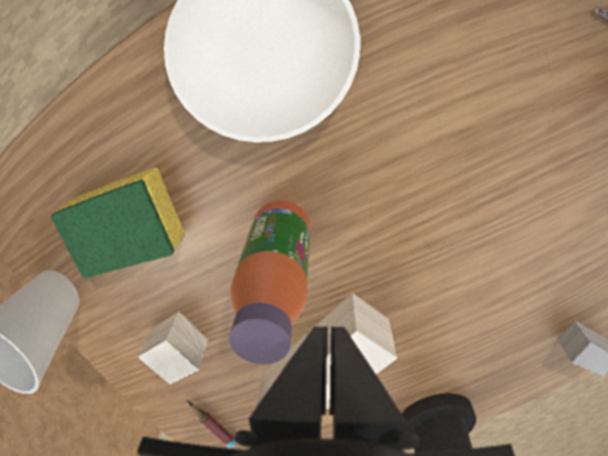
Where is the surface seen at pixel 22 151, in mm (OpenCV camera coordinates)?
(-241, -67, 276)

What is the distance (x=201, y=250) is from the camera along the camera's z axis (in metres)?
0.312

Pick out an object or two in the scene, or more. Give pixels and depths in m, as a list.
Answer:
- bowl [262, 46]: 0.238 m
- bottle [270, 283]: 0.201 m
- sponge [120, 224]: 0.267 m
- cup [26, 330]: 0.255 m
- cube [173, 348]: 0.308 m

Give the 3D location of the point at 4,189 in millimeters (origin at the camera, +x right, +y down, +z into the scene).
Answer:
(-276, -38, 292)

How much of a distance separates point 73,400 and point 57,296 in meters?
0.375

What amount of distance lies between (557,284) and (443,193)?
6.19 inches

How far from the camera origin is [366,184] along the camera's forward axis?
282 millimetres

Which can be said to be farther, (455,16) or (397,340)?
(397,340)

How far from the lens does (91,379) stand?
2.004 feet

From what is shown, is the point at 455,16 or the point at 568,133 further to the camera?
the point at 568,133

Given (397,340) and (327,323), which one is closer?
(327,323)

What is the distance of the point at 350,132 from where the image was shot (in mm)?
266

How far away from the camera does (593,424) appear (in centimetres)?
161.1

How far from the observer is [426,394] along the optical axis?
38.0 centimetres

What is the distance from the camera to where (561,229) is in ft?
0.951

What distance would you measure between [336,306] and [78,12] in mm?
1091

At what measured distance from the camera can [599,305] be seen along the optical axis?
32.4 centimetres

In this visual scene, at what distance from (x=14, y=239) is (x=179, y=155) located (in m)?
0.203
